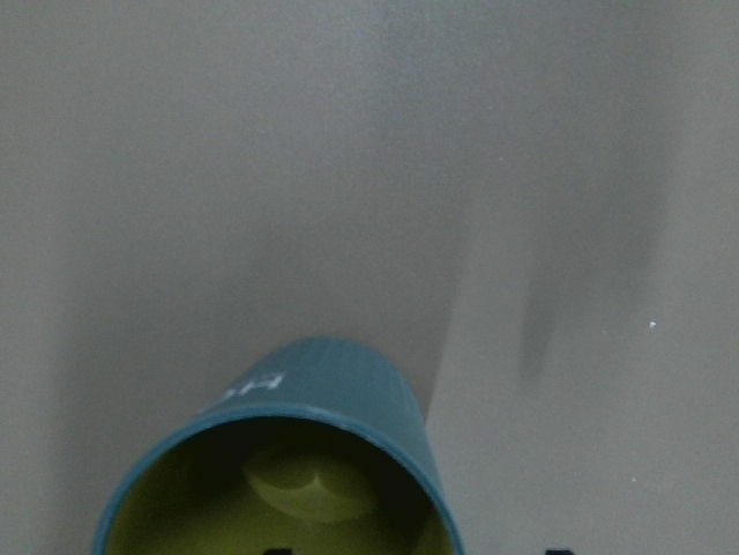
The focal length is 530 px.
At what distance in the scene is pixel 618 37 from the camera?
0.199 meters

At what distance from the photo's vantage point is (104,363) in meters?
0.212

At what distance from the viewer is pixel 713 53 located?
0.652 feet

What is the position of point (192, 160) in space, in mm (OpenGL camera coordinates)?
(-69, 45, -206)

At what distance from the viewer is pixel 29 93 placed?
20.5 cm

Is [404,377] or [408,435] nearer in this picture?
[408,435]

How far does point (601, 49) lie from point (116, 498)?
212 millimetres

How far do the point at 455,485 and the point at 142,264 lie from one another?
0.151 meters

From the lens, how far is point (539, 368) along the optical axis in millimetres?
209

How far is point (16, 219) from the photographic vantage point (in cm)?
20.9

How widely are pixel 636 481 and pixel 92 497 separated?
21.8cm

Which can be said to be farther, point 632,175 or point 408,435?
point 632,175

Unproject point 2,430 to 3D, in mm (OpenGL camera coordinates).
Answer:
(-149, -63, -215)

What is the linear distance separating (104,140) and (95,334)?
7.6 cm

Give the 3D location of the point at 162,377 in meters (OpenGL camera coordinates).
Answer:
(-0.083, -0.040, -0.212)

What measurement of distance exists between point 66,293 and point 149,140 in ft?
0.225

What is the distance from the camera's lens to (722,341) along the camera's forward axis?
20.6 centimetres

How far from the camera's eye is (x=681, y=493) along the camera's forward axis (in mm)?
211

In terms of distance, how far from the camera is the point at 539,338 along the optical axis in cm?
20.8

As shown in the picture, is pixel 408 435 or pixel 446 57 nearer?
pixel 408 435

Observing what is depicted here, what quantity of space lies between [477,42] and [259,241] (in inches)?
4.40
